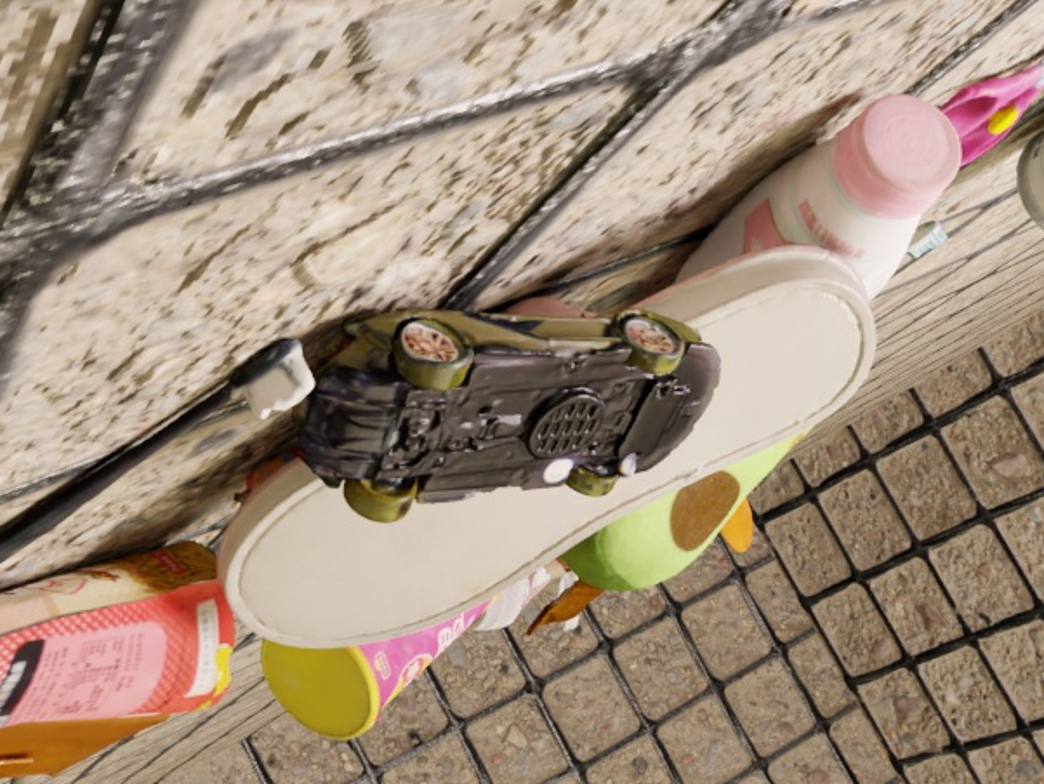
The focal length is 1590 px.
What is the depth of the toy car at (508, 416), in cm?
53.9
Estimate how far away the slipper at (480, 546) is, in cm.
62.1
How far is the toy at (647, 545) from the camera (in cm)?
86.8
